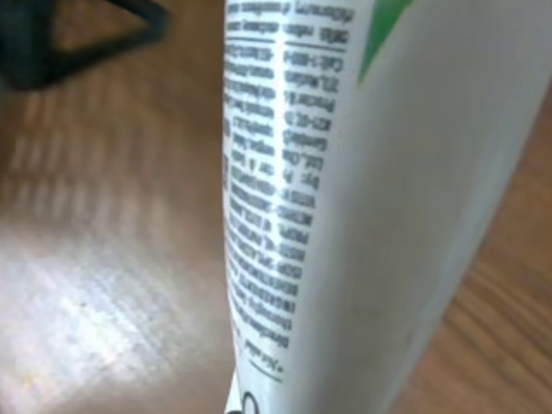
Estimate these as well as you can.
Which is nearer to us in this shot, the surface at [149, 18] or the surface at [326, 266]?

The nearer one is the surface at [326, 266].

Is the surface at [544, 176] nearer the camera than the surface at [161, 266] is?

yep

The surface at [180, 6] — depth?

406 mm.

